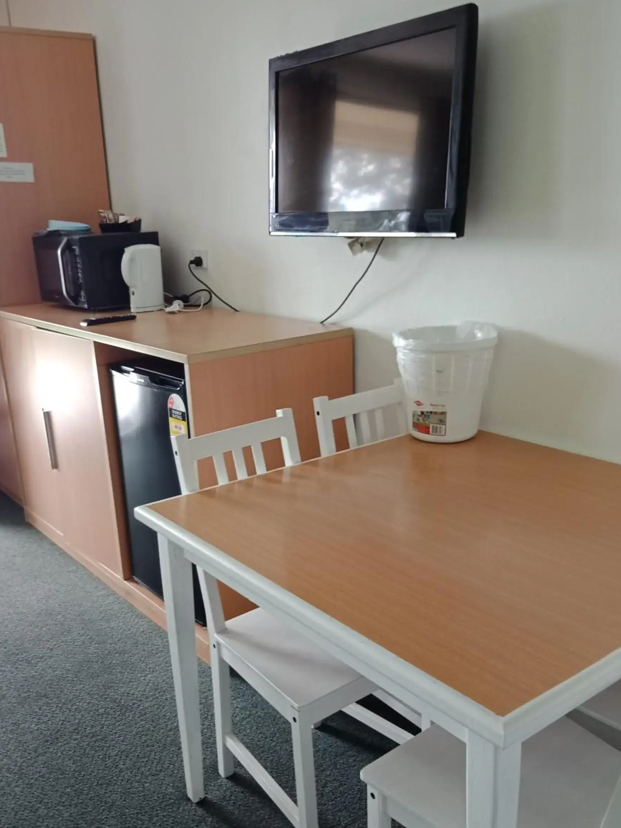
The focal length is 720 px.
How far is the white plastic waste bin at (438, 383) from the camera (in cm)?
176.5
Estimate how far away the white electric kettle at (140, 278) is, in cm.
277.7
